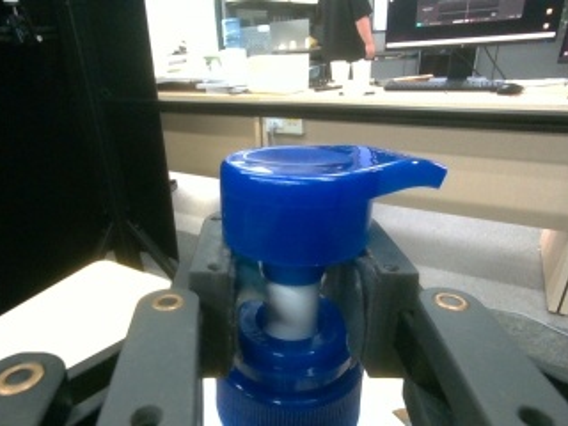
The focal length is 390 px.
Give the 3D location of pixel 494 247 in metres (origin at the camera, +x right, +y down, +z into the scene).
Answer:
(0.994, 0.165, 1.922)

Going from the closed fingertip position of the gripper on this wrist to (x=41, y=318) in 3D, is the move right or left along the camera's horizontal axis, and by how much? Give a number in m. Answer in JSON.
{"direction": "left", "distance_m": 0.346}

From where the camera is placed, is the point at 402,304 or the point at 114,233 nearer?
the point at 402,304

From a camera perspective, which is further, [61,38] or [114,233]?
[114,233]

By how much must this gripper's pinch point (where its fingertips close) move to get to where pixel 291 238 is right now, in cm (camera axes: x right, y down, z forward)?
(0.3, -0.1, -3.7)

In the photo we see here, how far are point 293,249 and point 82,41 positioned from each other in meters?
1.492

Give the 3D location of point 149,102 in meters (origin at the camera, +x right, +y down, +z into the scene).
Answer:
(-0.468, -0.387, 1.307)

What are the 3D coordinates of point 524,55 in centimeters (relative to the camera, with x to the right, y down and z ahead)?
(126.6, -83.2, 214.8)

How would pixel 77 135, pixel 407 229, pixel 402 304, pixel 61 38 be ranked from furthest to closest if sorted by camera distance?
pixel 407 229
pixel 77 135
pixel 61 38
pixel 402 304

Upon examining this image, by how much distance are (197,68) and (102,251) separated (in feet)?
3.697

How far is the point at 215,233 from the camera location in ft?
0.305

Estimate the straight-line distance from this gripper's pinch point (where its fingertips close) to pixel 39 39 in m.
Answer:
1.436

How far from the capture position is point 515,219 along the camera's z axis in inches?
55.13

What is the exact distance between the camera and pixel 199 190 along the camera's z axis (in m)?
2.628

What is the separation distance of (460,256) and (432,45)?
94.1 centimetres

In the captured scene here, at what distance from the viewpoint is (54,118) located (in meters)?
1.314

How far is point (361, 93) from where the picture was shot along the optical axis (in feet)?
4.964

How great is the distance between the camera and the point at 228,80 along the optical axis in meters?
1.757

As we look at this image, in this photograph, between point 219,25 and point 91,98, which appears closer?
point 91,98

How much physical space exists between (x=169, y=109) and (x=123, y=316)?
37.93 inches

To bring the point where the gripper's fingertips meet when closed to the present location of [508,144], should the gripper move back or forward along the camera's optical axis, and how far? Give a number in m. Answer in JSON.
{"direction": "forward", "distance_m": 1.202}

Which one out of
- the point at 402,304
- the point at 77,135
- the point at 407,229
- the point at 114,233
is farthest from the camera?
the point at 407,229

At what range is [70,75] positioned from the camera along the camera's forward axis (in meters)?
1.307

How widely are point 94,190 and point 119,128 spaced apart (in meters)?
0.290

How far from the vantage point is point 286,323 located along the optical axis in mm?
84

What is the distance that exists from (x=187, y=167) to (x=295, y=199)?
2.099 meters

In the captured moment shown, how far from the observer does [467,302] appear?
0.076 metres
